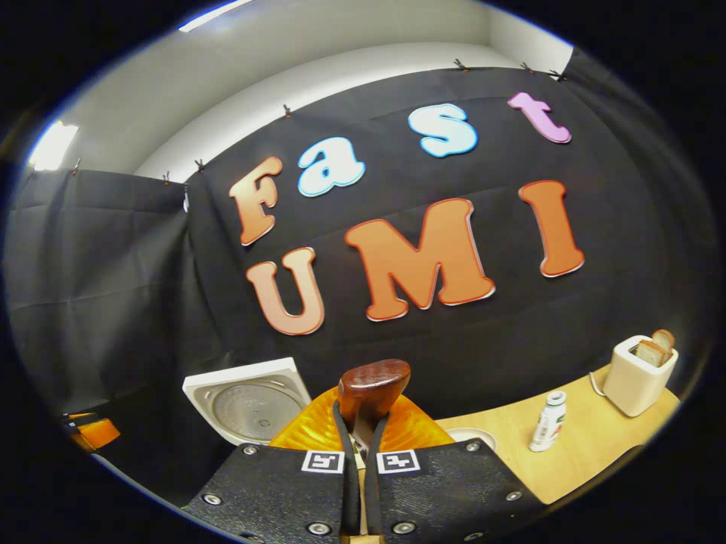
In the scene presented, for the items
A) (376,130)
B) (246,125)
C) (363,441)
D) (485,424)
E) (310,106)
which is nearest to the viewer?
(363,441)

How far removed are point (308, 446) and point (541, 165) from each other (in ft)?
2.799

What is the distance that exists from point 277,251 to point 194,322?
22.22 inches

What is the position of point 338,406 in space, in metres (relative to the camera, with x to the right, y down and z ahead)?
(-0.012, 0.078, 0.105)

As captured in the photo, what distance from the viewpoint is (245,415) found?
409 mm

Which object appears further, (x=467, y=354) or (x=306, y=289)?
(x=306, y=289)

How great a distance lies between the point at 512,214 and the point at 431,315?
394 mm

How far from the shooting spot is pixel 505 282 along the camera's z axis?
56.2 cm

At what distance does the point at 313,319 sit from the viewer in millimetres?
814

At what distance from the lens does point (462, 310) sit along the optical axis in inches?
23.80

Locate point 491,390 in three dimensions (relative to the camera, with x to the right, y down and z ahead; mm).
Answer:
(385, 396, 565)

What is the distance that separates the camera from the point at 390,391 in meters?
0.093

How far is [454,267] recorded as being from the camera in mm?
609

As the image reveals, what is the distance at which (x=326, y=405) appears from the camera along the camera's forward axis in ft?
0.348

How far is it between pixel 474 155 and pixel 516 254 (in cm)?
34.5

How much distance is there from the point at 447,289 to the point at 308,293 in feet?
1.507

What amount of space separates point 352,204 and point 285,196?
279mm

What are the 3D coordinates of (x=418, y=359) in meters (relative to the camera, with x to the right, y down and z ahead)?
(0.165, 0.291, 0.659)

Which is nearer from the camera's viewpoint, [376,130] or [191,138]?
[376,130]

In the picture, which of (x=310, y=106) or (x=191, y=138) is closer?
(x=310, y=106)

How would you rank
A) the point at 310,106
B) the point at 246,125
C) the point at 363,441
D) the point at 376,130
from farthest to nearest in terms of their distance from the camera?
the point at 246,125, the point at 310,106, the point at 376,130, the point at 363,441

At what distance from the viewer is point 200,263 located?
0.989 metres

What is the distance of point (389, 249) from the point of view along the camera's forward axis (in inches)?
27.35
